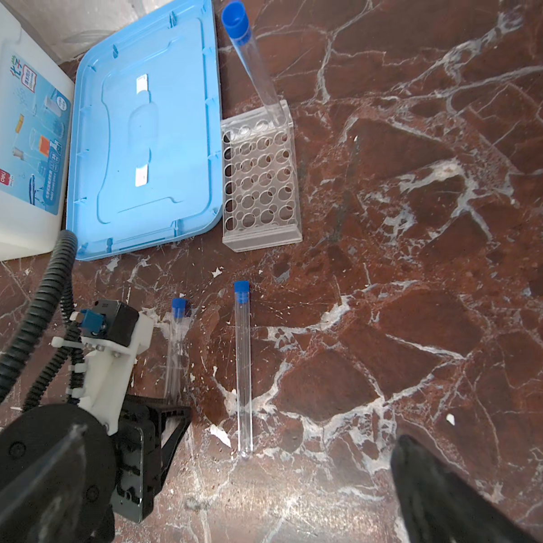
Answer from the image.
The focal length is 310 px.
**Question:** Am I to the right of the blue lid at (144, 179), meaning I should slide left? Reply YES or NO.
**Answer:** YES

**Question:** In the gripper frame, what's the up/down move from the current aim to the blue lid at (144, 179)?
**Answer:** 8mm up

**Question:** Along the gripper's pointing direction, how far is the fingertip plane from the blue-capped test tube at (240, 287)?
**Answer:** 218mm

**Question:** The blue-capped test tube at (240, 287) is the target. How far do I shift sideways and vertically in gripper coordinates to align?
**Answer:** 10mm right, 69mm down

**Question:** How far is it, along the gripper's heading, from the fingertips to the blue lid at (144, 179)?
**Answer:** 357mm

